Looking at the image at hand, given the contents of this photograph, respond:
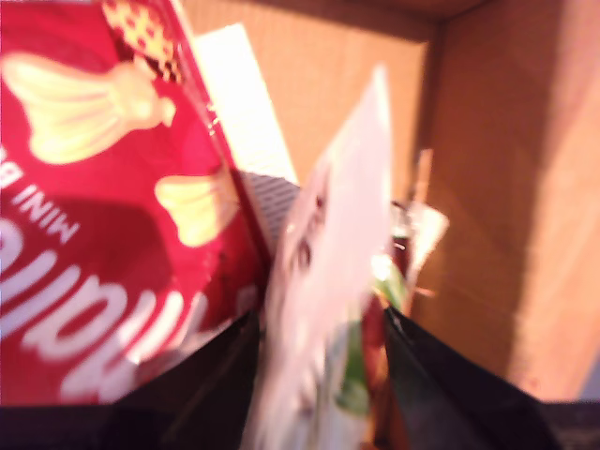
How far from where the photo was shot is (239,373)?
0.107 metres

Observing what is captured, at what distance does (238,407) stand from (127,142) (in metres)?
0.073

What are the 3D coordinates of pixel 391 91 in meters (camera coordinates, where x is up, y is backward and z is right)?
(0.056, -0.172, 0.034)

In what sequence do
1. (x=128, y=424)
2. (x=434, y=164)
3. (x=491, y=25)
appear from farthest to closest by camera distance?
(x=434, y=164) > (x=491, y=25) > (x=128, y=424)

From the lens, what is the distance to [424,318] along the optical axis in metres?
0.197

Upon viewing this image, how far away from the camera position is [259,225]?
0.161 meters

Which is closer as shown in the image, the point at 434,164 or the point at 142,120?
the point at 142,120

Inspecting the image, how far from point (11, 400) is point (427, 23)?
0.185 metres

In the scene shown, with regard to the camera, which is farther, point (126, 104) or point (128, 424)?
point (126, 104)

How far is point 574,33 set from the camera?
0.122 meters

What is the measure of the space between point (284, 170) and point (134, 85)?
2.53 inches

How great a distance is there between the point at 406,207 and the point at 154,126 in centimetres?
11.1

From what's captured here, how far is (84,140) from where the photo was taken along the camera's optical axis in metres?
0.102

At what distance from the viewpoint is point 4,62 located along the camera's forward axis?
0.295 feet

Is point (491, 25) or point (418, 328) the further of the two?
point (491, 25)

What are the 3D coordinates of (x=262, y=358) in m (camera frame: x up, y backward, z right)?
(-0.035, -0.117, -0.012)

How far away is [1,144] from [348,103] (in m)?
0.115

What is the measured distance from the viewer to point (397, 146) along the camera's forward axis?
17.8 cm

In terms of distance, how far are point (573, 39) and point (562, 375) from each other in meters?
0.184

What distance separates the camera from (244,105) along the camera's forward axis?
15.3 centimetres

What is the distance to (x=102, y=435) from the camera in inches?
2.13

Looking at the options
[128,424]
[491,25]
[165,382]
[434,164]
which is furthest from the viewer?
[434,164]

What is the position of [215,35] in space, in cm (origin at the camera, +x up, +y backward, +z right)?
(6.7, -14.7, -3.1)
